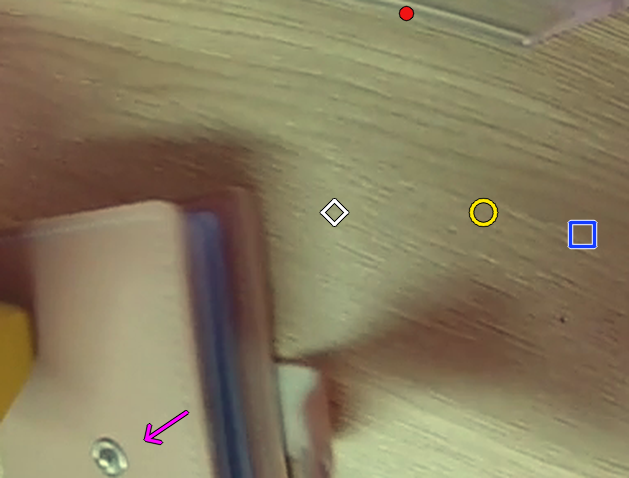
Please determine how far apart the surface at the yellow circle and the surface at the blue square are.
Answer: about 0.021 m
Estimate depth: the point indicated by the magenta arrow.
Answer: about 0.136 m
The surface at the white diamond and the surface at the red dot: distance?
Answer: about 0.047 m
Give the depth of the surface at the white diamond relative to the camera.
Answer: about 0.151 m
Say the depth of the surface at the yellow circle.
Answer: about 0.142 m
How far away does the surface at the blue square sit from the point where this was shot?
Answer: about 0.137 m
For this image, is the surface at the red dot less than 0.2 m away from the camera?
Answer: yes
